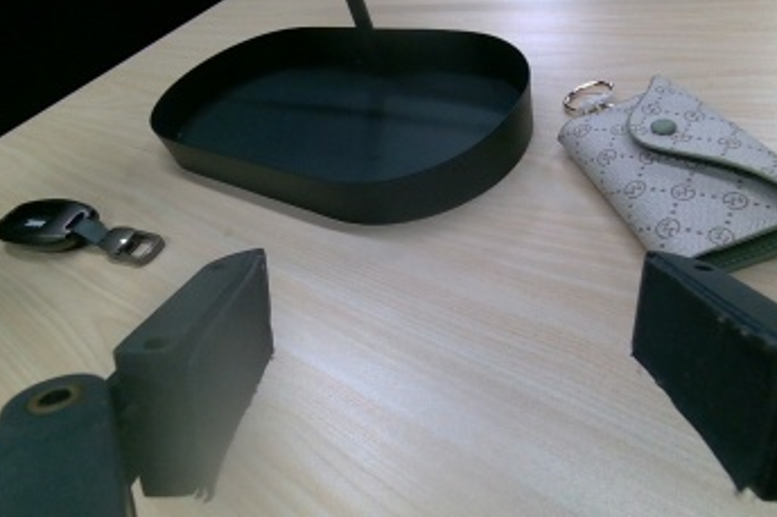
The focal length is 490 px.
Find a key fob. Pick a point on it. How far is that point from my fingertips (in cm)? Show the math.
Where the fingertips would meet: at (446, 274), depth ≈ 11.2 cm
Key fob: at (41, 222), depth ≈ 32.0 cm
Forward = object depth - fingertip depth = 32.0 - 11.2 = 20.8 cm
Right of the fingertips ≈ -24.9 cm
Down from the fingertips ≈ -2.2 cm
Total distance = √(forward² + right² + down²) = √(20.8² + (-24.9)² + (-2.2)²) = 32.5 cm
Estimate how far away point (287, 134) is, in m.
0.349
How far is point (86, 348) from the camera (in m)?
0.249
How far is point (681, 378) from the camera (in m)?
0.083
